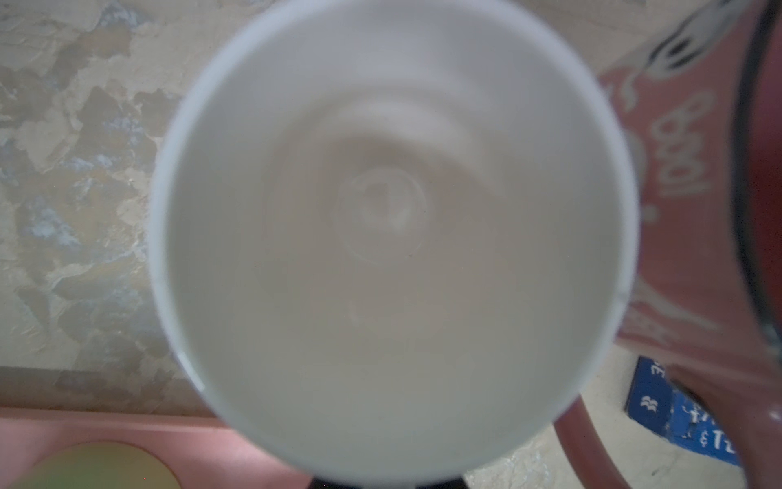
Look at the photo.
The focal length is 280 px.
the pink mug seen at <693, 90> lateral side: right
